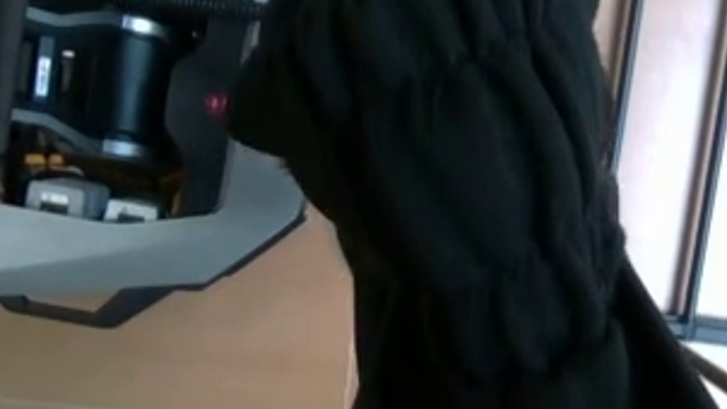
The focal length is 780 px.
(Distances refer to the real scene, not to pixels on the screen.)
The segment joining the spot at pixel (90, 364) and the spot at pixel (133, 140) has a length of 1.5 feet.
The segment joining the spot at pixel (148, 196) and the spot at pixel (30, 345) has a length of 1.3 feet.
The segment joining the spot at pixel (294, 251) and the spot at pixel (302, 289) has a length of 0.2 feet.
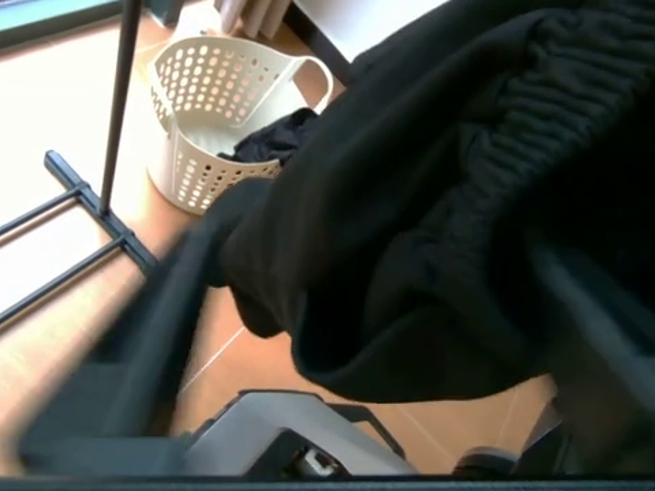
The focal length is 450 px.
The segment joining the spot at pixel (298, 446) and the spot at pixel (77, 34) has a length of 4.2 feet.
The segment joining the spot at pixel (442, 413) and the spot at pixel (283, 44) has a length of 4.7 feet.
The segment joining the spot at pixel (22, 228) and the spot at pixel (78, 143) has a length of 0.9 feet.
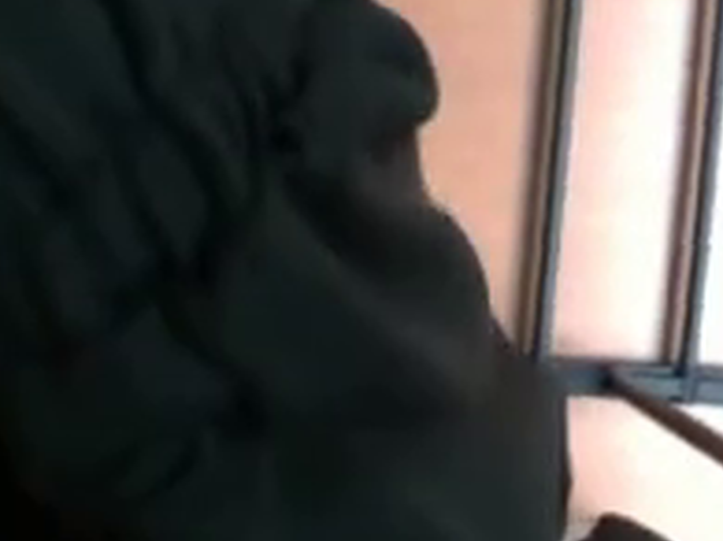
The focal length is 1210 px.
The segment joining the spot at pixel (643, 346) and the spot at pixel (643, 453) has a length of 0.4 feet.
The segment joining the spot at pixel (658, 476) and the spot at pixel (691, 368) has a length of 0.4 feet.
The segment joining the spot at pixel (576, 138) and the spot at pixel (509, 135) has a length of 0.2 feet.
